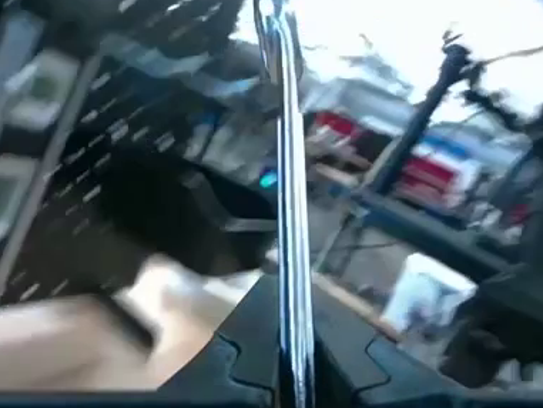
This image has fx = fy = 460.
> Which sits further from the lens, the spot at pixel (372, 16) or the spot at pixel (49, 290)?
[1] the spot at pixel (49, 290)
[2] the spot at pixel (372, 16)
2
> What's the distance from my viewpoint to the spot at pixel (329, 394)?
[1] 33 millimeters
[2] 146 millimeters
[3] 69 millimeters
3
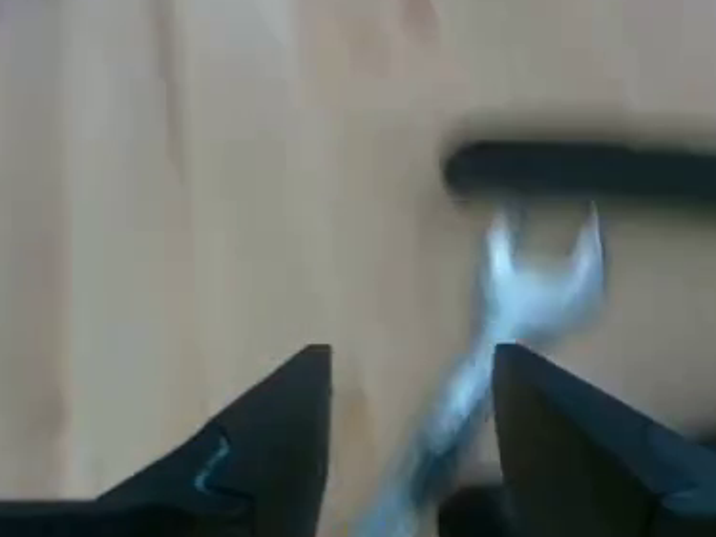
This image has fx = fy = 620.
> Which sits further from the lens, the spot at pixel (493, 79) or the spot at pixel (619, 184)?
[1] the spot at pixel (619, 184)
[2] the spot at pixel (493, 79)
2
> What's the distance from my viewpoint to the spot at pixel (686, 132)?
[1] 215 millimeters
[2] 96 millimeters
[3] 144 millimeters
3
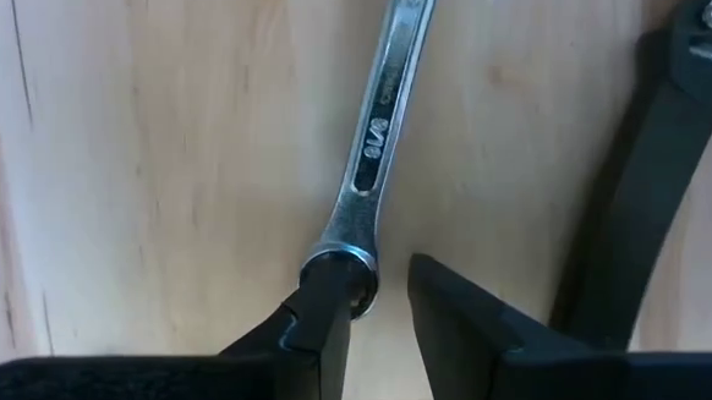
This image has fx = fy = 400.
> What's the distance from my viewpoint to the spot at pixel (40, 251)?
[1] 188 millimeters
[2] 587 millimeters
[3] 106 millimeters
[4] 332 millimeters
3
